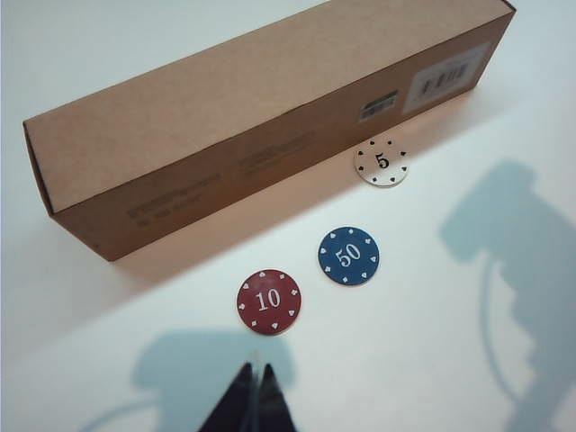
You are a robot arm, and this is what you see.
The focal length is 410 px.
Query: pointing line of jaws within 20 mm of the brown rectangular box @ (x=244, y=108)
(Y/N)
Result: N
Query: Does the white chip @ (x=382, y=162) lie closer than 400 mm to the tips of the claw? (Y/N)
Result: Y
